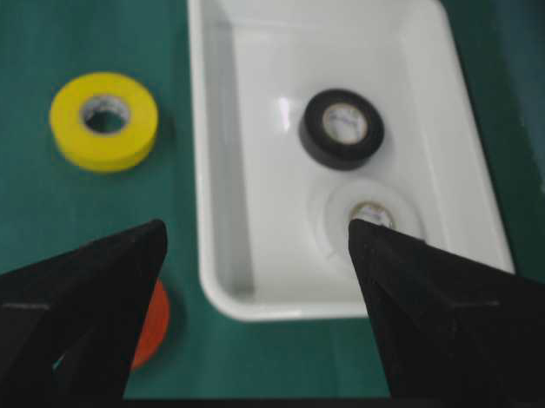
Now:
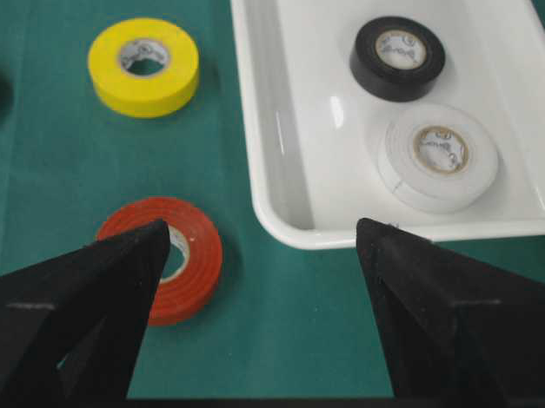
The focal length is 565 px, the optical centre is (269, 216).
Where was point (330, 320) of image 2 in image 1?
[262, 378]
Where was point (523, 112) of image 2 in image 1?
[448, 189]
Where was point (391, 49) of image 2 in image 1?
[337, 120]
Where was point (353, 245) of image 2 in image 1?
[287, 317]
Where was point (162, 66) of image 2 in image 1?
[121, 122]
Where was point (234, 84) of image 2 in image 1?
[189, 143]
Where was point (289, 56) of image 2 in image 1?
[242, 119]
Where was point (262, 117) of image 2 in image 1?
[214, 186]
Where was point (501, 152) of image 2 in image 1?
[426, 225]
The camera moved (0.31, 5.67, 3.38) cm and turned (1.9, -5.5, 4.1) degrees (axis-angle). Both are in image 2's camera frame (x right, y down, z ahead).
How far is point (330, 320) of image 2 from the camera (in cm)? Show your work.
Same point in image 1: (262, 378)
Lens distortion: small
Corrected for the turn = (262, 378) rotated by (-1.9, 5.5, -4.1) degrees = (329, 397)
Parallax in y = 397 − 320 = 77 px
Pixels from centre = 397 − 216 = 181 px
Depth = (focal length × move down − pixels from centre × move ahead) / parallax = (565 × 5.67 − 181 × 3.38) / 77 = (3203.55 − 611.78) / 77 = 2591.77 / 77 = 33.7 cm
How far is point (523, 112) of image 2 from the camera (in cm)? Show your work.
Same point in image 1: (448, 189)
Lens distortion: small
Corrected for the turn = (448, 189) rotated by (-1.9, 5.5, -4.1) degrees = (508, 192)
Parallax in y = 192 − 112 = 80 px
Pixels from centre = 192 − 216 = -24 px
Depth = (focal length × move down − pixels from centre × move ahead) / parallax = (565 × 5.67 − (-24) × 3.38) / 80 = (3203.55 − (-81.12)) / 80 = 3284.67 / 80 = 41.1 cm
